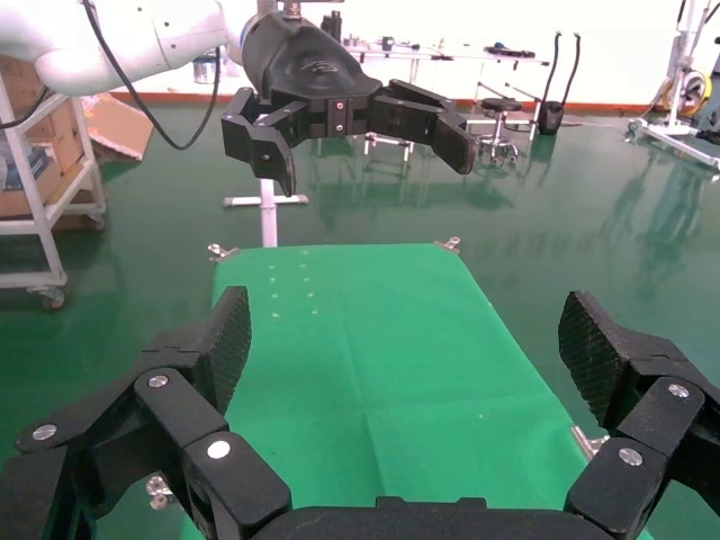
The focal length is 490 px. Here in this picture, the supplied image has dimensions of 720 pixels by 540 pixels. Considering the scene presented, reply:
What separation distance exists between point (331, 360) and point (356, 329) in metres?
0.107

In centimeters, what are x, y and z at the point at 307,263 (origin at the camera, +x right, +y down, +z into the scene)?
(-12.7, -1.5, 121.6)

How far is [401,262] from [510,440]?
0.554 metres

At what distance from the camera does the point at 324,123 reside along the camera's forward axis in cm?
34.3

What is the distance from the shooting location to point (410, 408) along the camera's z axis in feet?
2.686

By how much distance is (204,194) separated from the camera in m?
3.220

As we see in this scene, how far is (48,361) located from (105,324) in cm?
25.3

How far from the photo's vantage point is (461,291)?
1104mm

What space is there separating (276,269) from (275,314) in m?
0.182

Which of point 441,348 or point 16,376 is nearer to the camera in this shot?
point 441,348

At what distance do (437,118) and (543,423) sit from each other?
25.04 inches

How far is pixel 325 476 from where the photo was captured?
2.331 feet

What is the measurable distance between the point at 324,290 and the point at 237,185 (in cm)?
241.7

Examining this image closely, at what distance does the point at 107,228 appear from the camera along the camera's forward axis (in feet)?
9.263

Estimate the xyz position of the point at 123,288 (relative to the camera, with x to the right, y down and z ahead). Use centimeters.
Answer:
(-109.7, 8.7, 231.1)

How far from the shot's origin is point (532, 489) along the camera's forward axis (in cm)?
68.3

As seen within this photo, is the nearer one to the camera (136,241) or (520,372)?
(520,372)

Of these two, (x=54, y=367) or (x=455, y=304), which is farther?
(x=54, y=367)

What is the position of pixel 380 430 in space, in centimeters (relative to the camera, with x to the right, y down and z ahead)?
(3.4, 25.8, 78.4)

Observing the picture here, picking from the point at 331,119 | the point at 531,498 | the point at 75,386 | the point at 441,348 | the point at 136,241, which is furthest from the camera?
the point at 136,241

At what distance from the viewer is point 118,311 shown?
2167mm

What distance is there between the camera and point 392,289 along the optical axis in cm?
111.5

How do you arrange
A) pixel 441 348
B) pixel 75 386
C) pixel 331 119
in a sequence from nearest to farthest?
1. pixel 331 119
2. pixel 441 348
3. pixel 75 386
